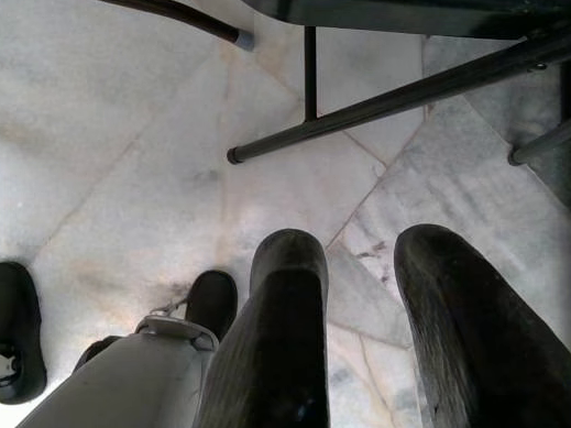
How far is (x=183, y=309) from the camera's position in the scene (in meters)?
0.658

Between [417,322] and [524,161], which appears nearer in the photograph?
[417,322]

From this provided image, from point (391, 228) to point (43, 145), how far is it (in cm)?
52.5

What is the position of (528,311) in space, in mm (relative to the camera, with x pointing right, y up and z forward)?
(37, -15, 66)

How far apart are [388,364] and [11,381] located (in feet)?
1.728

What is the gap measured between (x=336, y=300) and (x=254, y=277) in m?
0.601

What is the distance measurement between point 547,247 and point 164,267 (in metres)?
0.595

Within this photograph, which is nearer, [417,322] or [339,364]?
[417,322]

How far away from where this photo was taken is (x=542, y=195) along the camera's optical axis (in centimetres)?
69.7

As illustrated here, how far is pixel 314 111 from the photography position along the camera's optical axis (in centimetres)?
50.8

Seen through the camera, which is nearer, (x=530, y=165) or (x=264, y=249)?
(x=264, y=249)

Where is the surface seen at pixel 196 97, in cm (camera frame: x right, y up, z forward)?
(-13.1, 17.2, 66.7)

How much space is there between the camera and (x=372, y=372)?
0.674 m

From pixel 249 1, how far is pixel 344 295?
0.501 metres

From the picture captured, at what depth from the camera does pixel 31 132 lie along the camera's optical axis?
653 mm

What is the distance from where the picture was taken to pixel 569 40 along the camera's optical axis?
26.7 centimetres

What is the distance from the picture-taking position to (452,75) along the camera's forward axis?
338 millimetres

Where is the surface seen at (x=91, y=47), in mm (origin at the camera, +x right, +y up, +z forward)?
(-282, 242, 661)

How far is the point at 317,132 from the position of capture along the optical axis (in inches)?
19.16

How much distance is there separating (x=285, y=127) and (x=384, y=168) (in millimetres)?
164

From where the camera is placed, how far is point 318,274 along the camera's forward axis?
0.085m
